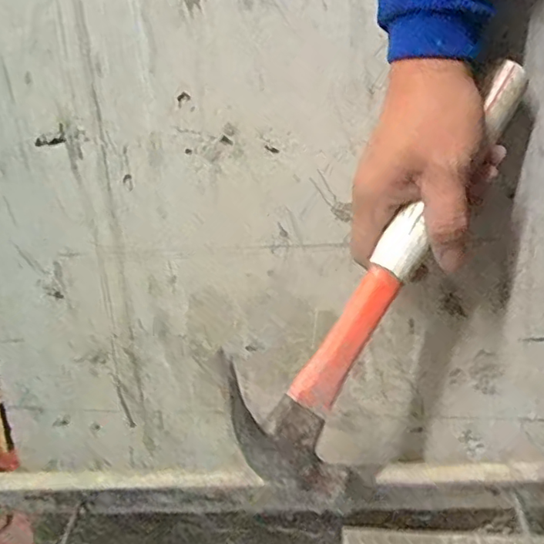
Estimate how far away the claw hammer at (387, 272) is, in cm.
32.8
